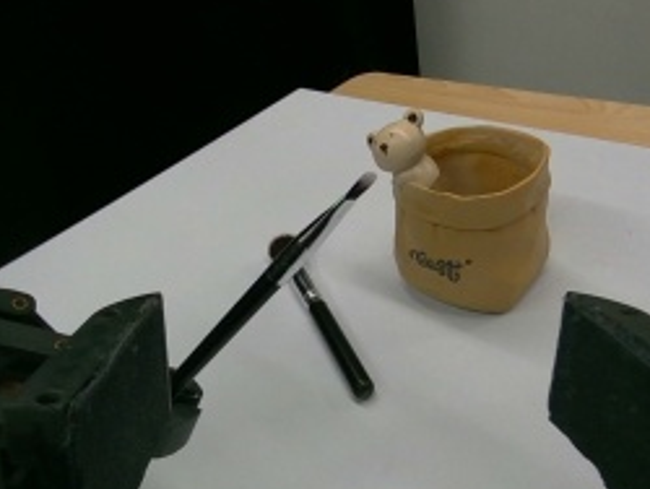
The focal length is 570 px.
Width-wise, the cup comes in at 7.4 cm.
